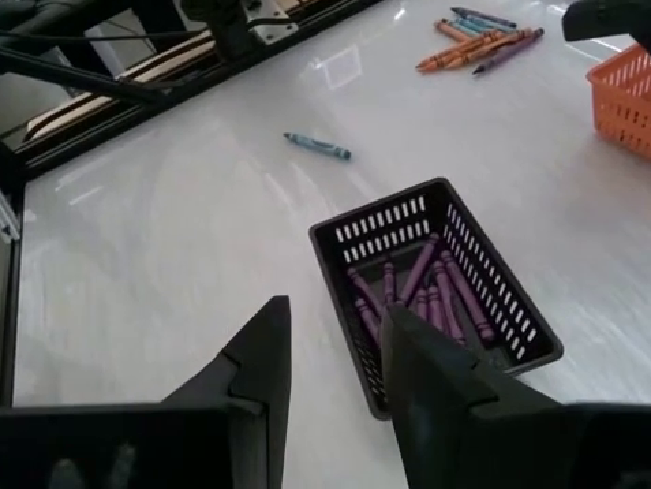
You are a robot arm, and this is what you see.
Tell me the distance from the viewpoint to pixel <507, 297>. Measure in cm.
29.0 cm.
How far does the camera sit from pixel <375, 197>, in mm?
423 mm.
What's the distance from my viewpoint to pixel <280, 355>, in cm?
7.7 cm.
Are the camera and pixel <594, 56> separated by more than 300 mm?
Yes.
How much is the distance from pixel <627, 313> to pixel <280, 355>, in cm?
31.3 cm.
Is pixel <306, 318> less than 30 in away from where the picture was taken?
Yes.
